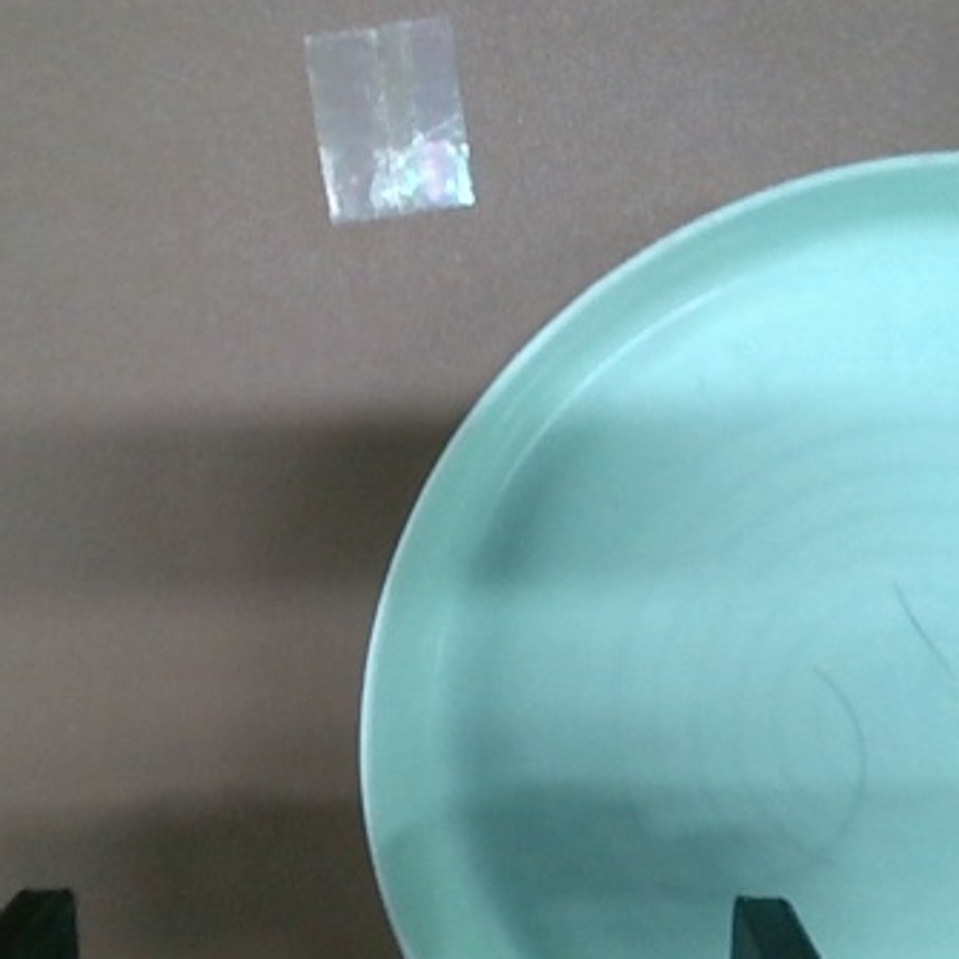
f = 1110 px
**Question:** How far is the small pale scrap from the closed-fingertip point along each camera axis (x forward, y right, z down)? Report x, y, z in m, measured from the fingertips.
**Answer:** (0.012, -0.005, -0.129)

